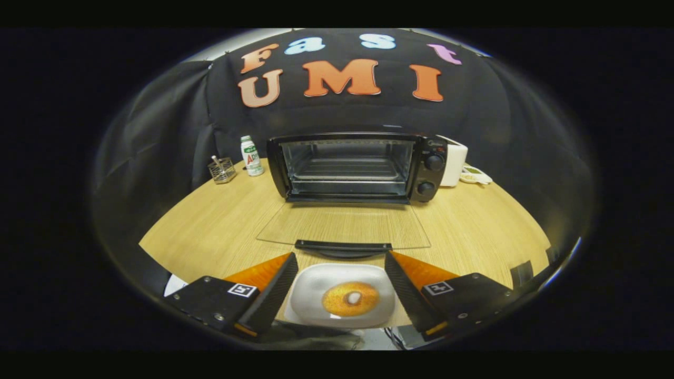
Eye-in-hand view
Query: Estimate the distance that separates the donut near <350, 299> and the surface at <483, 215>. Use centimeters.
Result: 38.4 cm
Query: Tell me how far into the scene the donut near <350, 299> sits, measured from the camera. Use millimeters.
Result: 177 mm
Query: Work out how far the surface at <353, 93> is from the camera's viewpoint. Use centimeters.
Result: 73.8 cm
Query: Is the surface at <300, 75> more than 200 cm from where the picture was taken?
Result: no
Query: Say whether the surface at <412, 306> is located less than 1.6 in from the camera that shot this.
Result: no
